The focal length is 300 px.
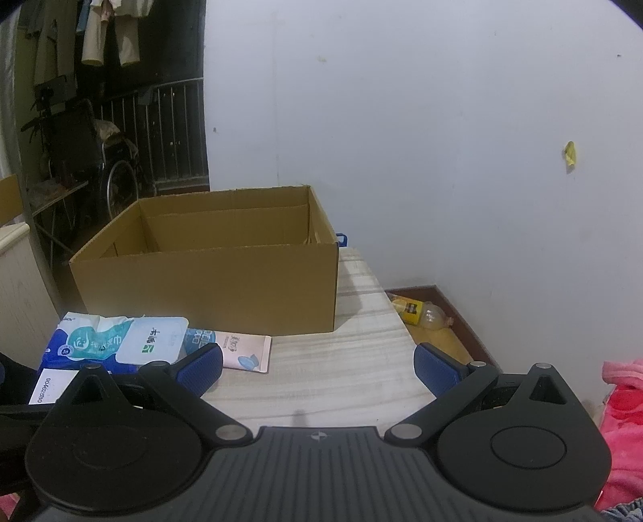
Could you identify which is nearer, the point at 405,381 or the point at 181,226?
the point at 405,381

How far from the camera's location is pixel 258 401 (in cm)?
25.7

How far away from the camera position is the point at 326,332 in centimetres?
34.0

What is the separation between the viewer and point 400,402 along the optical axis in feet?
0.846

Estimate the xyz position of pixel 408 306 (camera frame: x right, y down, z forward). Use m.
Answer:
(0.303, 0.115, 0.968)

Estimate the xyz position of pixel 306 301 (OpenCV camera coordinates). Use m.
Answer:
(-0.013, 0.031, 0.314)

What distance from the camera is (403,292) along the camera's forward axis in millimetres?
1027

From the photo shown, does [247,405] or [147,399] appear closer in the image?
[147,399]

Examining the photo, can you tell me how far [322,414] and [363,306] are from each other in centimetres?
16.9

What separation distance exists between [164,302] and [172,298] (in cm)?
1.3

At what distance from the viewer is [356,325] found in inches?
13.95

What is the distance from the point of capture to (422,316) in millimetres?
974

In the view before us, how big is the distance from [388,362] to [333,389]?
0.228 ft

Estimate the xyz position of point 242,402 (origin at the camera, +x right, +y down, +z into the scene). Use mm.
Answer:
(-71, 122, 254)

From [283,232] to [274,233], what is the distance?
0.015 m

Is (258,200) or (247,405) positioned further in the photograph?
(258,200)

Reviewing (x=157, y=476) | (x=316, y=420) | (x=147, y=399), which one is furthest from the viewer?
(x=316, y=420)

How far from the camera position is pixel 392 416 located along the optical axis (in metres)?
0.243

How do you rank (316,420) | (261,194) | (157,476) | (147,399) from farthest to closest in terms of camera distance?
(261,194), (316,420), (147,399), (157,476)

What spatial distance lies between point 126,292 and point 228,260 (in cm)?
13.3

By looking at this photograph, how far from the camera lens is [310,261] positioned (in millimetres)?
291

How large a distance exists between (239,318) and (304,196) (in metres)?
0.235

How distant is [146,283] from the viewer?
0.281 meters
